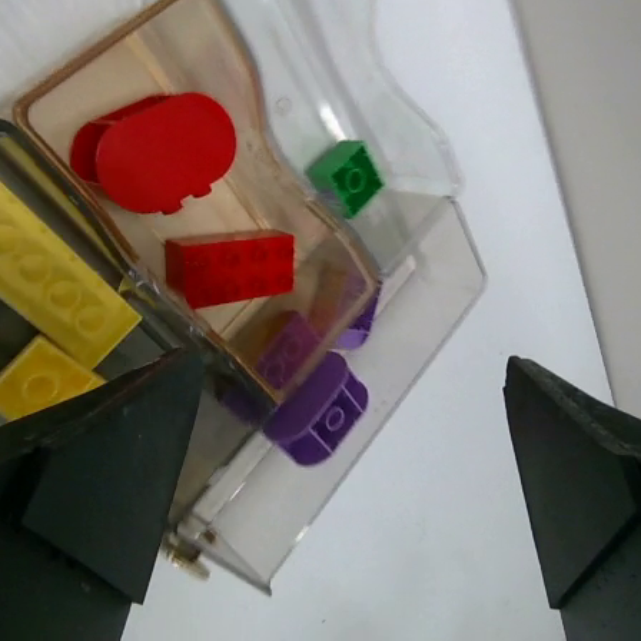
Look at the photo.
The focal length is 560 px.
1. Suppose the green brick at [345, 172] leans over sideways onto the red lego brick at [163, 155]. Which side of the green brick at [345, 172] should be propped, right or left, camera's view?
Left
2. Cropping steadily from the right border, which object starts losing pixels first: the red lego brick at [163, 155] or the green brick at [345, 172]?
The green brick
